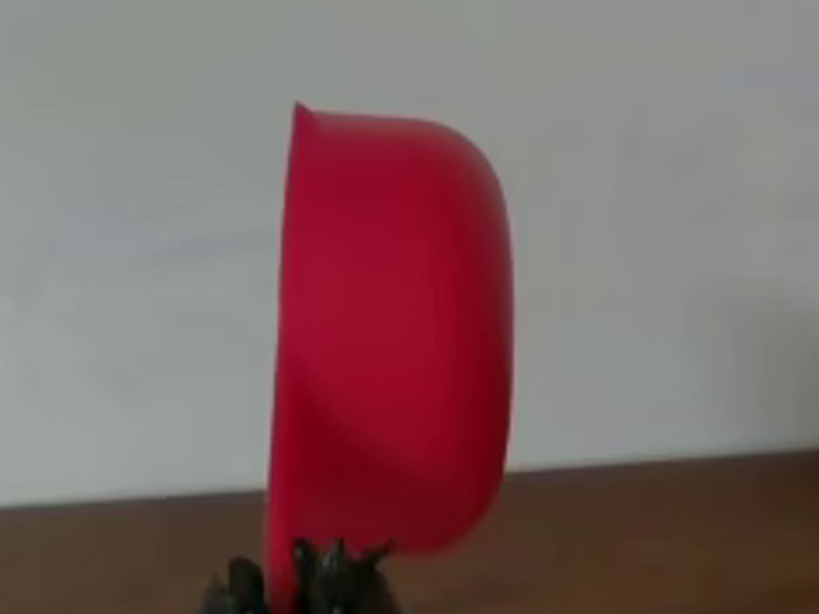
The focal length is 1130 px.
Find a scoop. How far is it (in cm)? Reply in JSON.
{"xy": [390, 424], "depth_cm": 10.4}
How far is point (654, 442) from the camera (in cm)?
46.2
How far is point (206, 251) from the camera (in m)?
0.50
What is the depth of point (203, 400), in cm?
55.4
